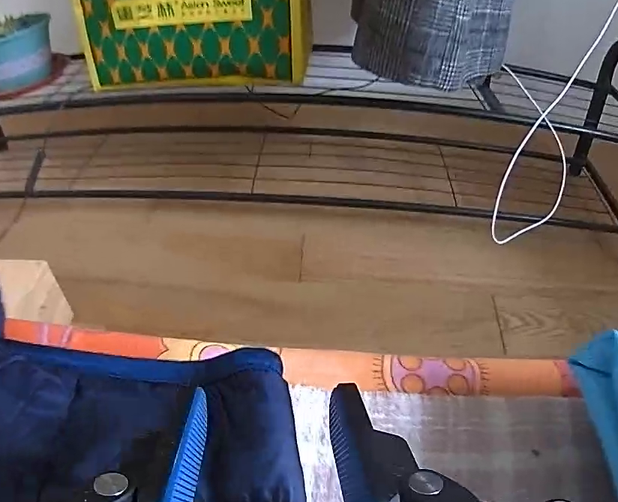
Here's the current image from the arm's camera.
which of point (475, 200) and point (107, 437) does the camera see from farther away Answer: Point (475, 200)
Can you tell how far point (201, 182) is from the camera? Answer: 0.838 m
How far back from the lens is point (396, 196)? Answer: 0.829 m
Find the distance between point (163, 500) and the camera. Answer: 0.066 m
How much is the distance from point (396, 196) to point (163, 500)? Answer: 0.797 m
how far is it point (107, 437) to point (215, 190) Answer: 0.698 m
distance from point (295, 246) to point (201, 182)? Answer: 0.235 m
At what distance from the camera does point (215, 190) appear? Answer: 0.824 m
